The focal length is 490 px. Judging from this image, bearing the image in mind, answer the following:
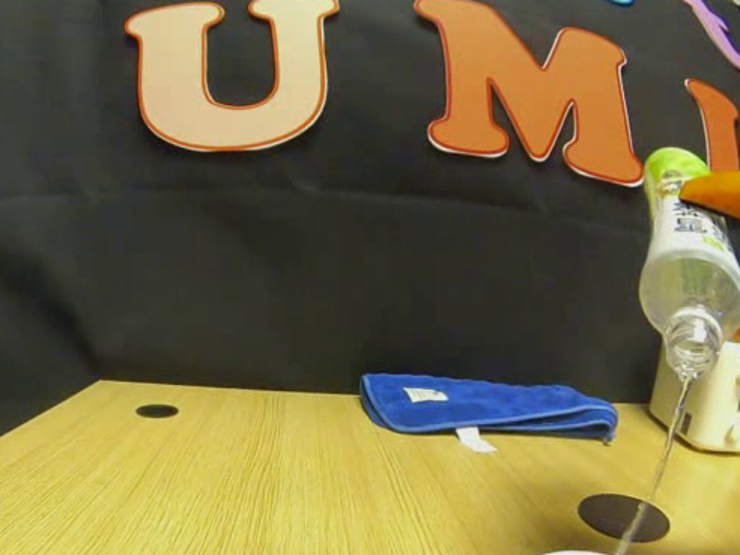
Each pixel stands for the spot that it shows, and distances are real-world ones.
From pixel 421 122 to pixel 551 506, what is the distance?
577 millimetres

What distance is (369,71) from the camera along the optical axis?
26.58 inches

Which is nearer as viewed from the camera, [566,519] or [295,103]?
[566,519]

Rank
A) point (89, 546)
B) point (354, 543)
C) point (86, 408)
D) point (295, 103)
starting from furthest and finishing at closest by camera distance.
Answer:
point (295, 103) > point (86, 408) > point (354, 543) > point (89, 546)

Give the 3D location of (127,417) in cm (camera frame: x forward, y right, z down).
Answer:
(53.5, -30.9, 20.2)

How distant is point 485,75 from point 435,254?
0.335 meters

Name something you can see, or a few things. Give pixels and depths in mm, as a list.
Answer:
- table (15,498): 276 mm

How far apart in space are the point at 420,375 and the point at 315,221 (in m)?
0.308

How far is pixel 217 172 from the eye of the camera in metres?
0.662

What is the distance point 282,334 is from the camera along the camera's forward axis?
705 millimetres

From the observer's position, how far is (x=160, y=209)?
65.2cm

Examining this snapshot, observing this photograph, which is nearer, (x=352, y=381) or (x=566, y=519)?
(x=566, y=519)

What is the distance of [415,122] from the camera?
69.0 centimetres

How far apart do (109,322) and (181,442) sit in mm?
292

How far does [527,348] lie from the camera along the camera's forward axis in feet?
2.497

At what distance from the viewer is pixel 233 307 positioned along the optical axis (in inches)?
27.10

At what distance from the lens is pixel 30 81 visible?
56.7 cm

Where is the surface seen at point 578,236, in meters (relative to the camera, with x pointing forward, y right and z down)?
(0.739, 0.346, -0.089)
